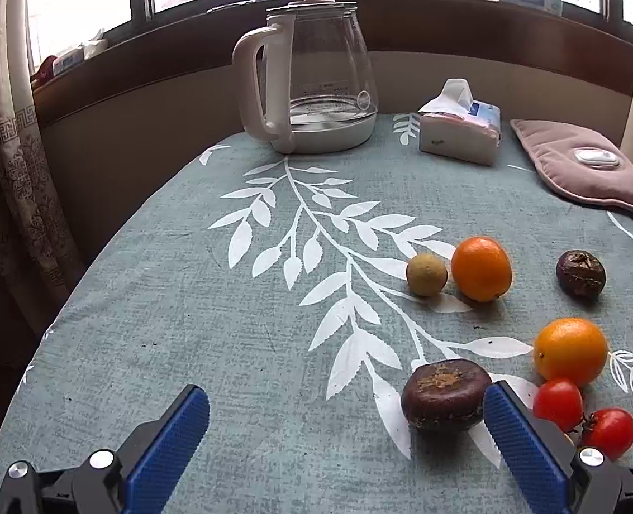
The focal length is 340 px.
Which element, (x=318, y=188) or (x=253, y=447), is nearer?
(x=253, y=447)

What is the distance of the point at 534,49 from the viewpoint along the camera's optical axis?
1.405 ft

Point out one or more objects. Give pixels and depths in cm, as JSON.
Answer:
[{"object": "orange", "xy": [570, 351], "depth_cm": 12.6}, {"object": "wrinkled dark fruit", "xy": [581, 274], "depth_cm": 17.9}, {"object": "flattened dark purple-brown fruit", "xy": [446, 394], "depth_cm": 12.1}, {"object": "small yellow-brown fruit", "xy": [426, 274], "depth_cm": 19.7}, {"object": "tablecloth", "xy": [237, 344], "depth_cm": 18.5}]

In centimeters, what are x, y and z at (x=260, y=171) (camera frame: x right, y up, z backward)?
(-6.1, 9.2, -35.7)

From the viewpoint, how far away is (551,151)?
1.055 ft

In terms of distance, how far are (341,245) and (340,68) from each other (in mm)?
258

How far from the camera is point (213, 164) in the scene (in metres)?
0.379

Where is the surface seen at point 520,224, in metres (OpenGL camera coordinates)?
(0.171, 0.031, -0.252)

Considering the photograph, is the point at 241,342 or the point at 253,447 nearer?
the point at 253,447

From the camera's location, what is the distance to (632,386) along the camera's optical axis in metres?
0.125

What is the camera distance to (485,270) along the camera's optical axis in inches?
7.19

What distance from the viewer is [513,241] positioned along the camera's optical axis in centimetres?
23.7

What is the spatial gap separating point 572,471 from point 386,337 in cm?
13.2

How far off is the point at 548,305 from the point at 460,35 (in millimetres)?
494

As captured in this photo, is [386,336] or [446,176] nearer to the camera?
[386,336]

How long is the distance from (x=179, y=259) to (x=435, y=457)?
0.217 metres

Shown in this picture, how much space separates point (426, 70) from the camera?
501 mm

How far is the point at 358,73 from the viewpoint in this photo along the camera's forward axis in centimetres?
38.1
